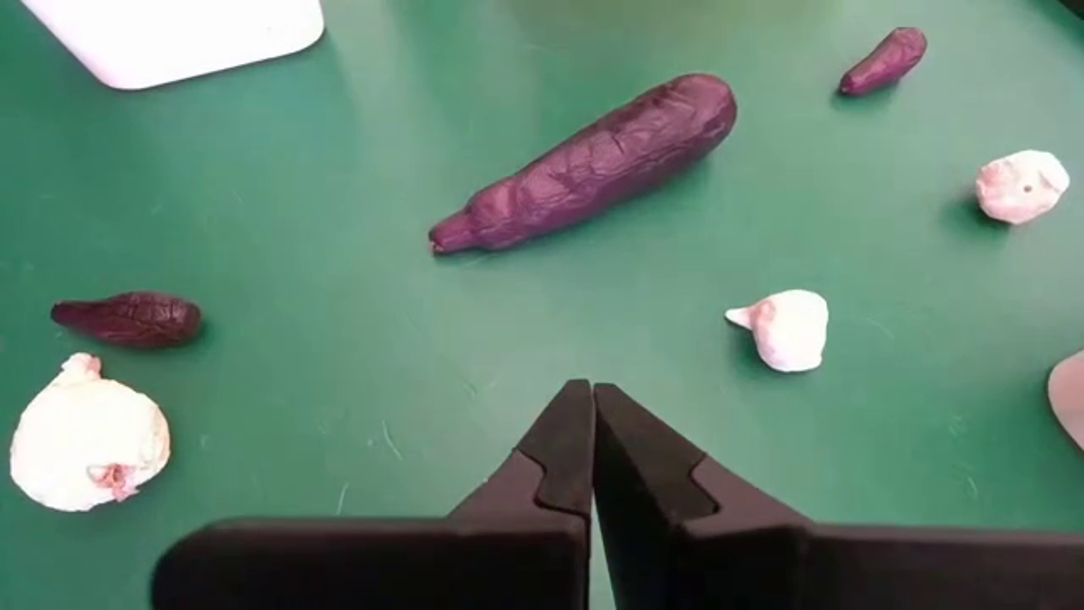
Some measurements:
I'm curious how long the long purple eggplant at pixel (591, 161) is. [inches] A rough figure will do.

approximately 6 inches

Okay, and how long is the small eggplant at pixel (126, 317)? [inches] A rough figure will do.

approximately 2 inches

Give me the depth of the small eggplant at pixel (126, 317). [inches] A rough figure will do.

approximately 9 inches

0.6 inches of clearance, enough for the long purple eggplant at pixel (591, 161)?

no

